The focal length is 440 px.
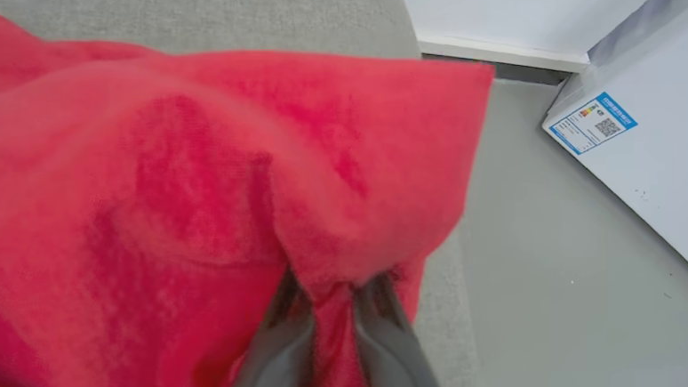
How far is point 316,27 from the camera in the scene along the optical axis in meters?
0.24

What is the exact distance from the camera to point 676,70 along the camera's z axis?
2.012 feet

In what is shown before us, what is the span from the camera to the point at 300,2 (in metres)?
0.24

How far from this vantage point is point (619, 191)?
2.452 feet

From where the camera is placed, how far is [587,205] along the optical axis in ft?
2.40

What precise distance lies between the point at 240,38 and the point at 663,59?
641 mm

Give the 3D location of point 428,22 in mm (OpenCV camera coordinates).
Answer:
(116, -233, 623)

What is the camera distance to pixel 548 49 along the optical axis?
2.388 ft

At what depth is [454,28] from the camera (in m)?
0.64

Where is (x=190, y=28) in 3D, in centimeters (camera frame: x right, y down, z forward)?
(-7.1, -7.6, 20.5)

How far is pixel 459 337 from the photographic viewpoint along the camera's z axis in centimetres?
20.2

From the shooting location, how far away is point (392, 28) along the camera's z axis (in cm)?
27.0

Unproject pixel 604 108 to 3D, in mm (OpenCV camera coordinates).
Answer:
(416, -136, 718)

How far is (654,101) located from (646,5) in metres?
0.15
